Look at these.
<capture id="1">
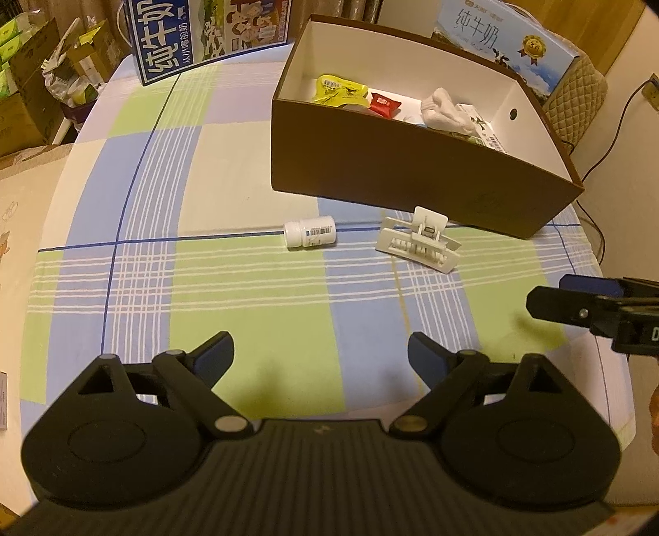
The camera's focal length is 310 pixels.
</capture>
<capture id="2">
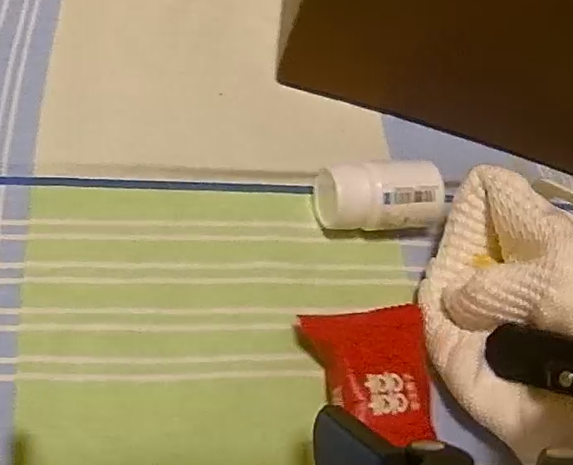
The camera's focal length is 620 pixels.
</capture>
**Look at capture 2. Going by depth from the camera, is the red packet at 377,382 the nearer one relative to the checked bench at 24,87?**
yes

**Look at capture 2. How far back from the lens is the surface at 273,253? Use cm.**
Depth: 23.1 centimeters.

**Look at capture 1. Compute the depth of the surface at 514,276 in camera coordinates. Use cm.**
Somewhere near 32.1 centimeters.

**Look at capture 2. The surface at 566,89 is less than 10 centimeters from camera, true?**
no

